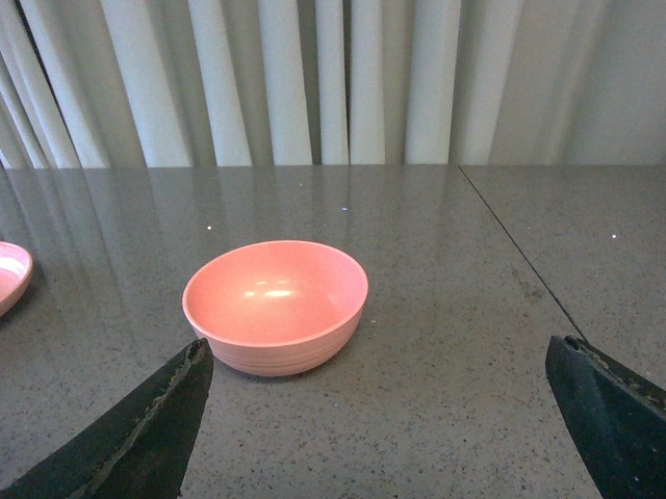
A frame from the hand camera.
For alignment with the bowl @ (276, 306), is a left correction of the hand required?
yes
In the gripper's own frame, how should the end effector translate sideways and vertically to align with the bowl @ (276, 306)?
Shift 59 mm left and 152 mm down.
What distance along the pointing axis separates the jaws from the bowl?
I'd say 216 mm.
